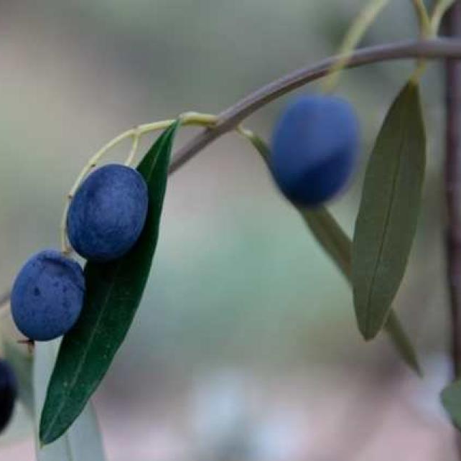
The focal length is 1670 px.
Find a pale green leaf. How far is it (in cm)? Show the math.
Position in the image: (388, 212)
Edge pixels: (366, 337), (411, 81)
Span in pixels = √((411 - 366)² + (337 - 81)²) = 260 px
Actual span ≈ 4.3 cm
Depth = focal length · actual span / span in pixels = 1670 · 4.3 / 260 = 27.6 cm
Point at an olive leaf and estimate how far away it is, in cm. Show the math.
Position in the image: (105, 307)
Edge pixels: (49, 442), (179, 123)
Span in pixels = √((179 - 49)² + (442 - 123)²) = 344 px
Actual span ≈ 5.6 cm
Depth = focal length · actual span / span in pixels = 1670 · 5.6 / 344 = 27.2 cm
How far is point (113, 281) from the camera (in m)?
0.274
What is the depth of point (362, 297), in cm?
28.2
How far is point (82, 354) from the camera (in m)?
0.272
